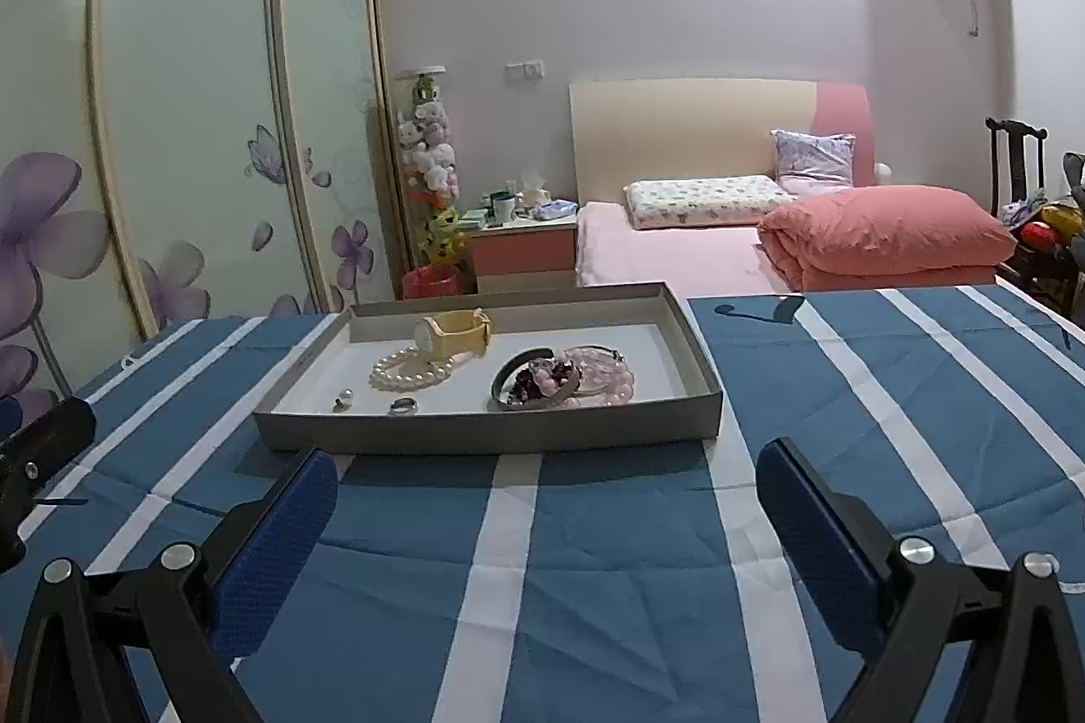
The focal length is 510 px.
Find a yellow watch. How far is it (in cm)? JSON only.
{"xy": [441, 336], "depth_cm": 41.7}
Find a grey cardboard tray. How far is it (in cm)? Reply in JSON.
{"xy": [641, 322], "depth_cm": 47.5}
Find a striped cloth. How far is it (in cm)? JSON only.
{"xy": [541, 643], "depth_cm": 18.4}
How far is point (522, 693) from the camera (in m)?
0.161
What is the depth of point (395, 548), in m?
0.243
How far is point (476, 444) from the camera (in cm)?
31.1
